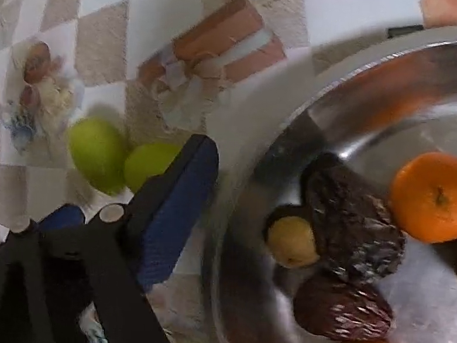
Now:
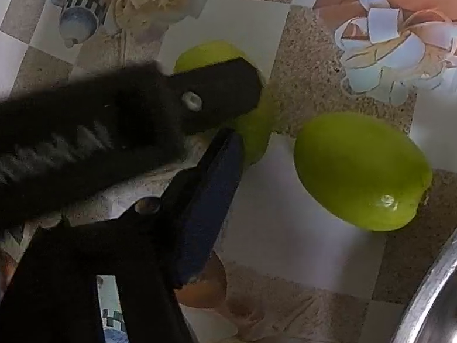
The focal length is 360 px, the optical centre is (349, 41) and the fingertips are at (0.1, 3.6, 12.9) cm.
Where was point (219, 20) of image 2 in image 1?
[92, 106]
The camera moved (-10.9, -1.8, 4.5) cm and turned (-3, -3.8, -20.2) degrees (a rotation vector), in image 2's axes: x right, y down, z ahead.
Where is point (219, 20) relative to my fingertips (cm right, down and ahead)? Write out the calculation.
Same point in image 1: (92, 106)
Lens distortion: too large to triangulate
Depth: about 17.8 cm
Right of the camera: about -6.8 cm
Down from the camera: about -1.1 cm
From the fingertips = (right, down, depth) - fingertips = (-6.8, -1.1, 17.8) - (0.1, 3.6, 12.9) = (-6.9, -4.7, 4.9) cm
Between the fingers? no
